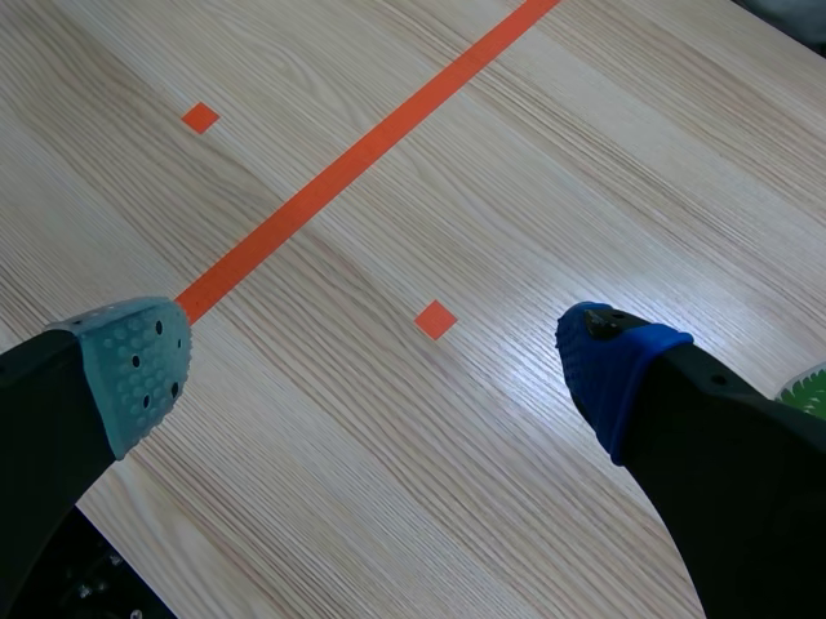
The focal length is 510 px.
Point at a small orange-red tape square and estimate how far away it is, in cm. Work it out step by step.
Position in the image: (436, 320)
Opposite edges: (423, 332), (445, 309)
Apparent span = √((445 - 423)² + (332 - 309)²) = 32 px
True span ≈ 2.0 cm
Depth = focal length · true span / apparent span = 510 · 2.0 / 32 = 31.9 cm
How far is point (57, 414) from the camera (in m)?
0.078
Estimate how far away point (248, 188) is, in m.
0.332
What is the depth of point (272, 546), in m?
0.266
